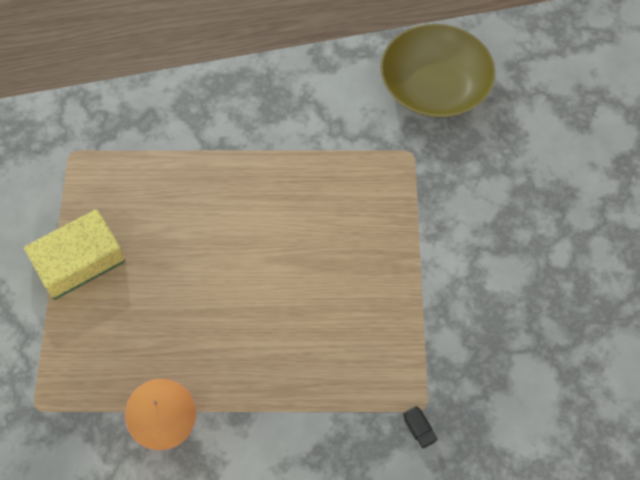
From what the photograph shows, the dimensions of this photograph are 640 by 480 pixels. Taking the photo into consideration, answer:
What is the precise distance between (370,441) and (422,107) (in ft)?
1.431

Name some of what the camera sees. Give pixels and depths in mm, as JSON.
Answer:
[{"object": "bowl", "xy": [437, 70], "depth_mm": 1275}, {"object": "sponge", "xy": [75, 254], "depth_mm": 1111}]

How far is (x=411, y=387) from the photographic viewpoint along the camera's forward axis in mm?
1080

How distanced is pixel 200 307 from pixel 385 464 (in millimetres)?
274

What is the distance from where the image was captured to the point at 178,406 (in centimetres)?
100.5

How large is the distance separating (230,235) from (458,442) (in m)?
0.357

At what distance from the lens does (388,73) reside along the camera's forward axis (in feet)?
4.109

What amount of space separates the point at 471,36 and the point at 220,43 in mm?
1112

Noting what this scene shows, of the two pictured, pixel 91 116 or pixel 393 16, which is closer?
pixel 91 116

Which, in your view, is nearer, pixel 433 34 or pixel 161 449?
pixel 161 449

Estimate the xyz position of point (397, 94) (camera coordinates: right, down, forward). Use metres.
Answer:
(0.098, -0.184, 1.242)

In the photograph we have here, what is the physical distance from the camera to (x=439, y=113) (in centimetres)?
123.3

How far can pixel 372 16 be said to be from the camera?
2.310 meters

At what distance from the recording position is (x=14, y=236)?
3.824 ft

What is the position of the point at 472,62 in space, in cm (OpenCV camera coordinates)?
(19.7, -22.9, 126.9)

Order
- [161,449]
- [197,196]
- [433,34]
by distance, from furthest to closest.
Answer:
1. [433,34]
2. [197,196]
3. [161,449]

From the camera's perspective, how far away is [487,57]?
125.2cm

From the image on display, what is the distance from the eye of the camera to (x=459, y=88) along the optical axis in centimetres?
126.2
